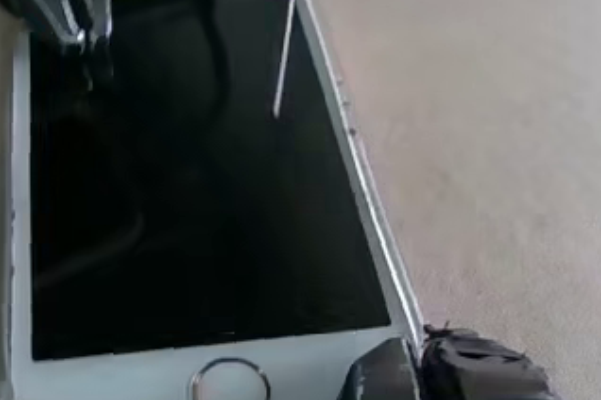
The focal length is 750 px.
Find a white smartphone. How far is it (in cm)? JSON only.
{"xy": [155, 333], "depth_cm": 9.9}
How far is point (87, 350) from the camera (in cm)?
9.5
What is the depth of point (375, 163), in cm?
13.7
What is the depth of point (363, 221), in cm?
12.1
